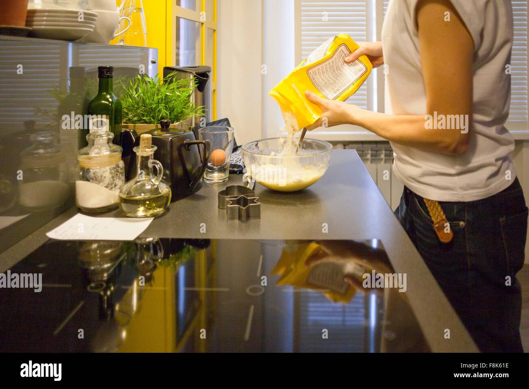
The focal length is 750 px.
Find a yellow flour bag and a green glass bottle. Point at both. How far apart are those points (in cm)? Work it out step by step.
Yellow flour bag: pixel (322, 79), depth ≈ 180.9 cm
Green glass bottle: pixel (107, 102), depth ≈ 173.4 cm
Offset in the image plane ≈ 50.8 cm
Depth offset = 180.9 − 173.4 = 7.5 cm
Straight-line distance = √(offset in the image plane² + depth offset²) = √(50.8² + 7.5²) = 51.4 cm
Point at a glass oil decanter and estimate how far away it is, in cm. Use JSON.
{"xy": [145, 184], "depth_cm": 162.1}
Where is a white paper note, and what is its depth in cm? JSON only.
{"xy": [100, 228], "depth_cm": 156.0}
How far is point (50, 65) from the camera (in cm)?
157.1
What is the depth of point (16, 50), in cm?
145.4
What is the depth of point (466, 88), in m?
1.559
